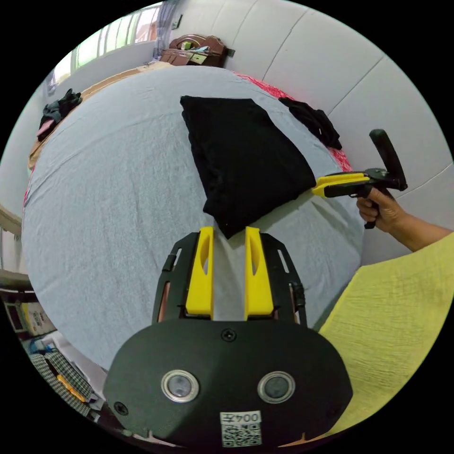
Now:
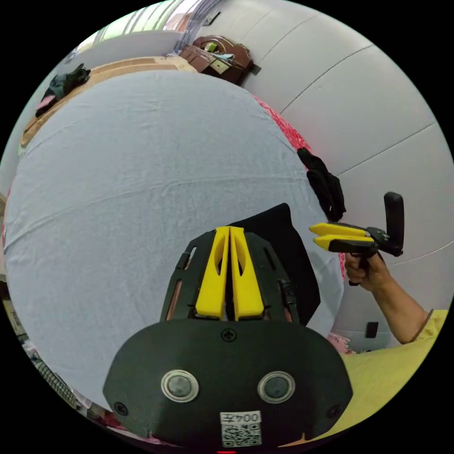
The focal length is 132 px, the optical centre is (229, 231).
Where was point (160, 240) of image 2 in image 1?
[157, 137]
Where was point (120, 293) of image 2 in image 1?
[120, 170]
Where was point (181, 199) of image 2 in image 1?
[172, 119]
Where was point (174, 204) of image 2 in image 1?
[167, 121]
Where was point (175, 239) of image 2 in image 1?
[168, 135]
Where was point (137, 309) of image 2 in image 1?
[130, 179]
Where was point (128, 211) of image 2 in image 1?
[136, 129]
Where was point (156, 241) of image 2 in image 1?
[154, 138]
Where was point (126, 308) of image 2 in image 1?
[121, 179]
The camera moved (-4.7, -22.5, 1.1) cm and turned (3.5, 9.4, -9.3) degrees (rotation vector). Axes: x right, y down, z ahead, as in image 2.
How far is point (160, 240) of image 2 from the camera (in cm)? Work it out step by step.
In image 1: (157, 137)
Lens distortion: too large to triangulate
Depth ~ 19.0 cm
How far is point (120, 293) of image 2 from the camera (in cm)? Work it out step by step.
In image 1: (120, 170)
Lens distortion: too large to triangulate
Depth ~ 14.1 cm
